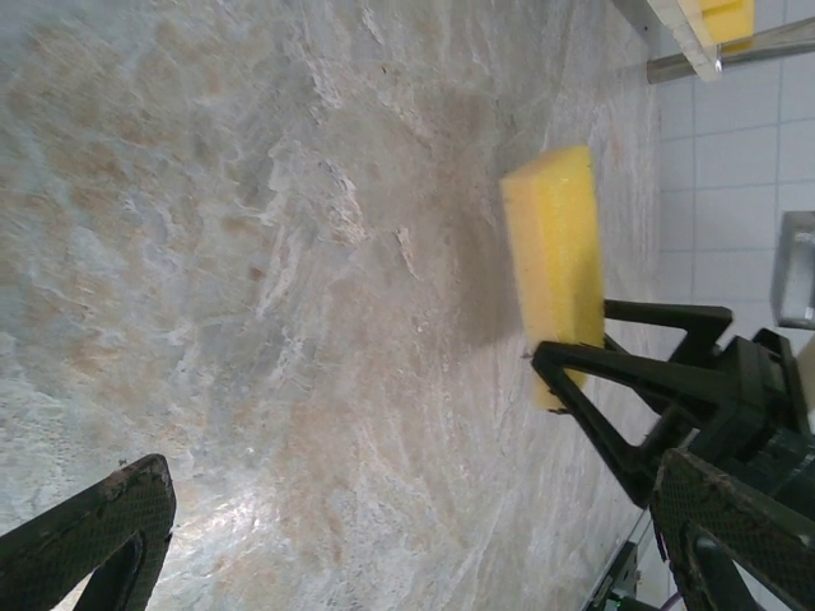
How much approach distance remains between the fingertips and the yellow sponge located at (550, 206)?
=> 13.4 cm
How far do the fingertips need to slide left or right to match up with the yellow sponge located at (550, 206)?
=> Right: 5.8 cm
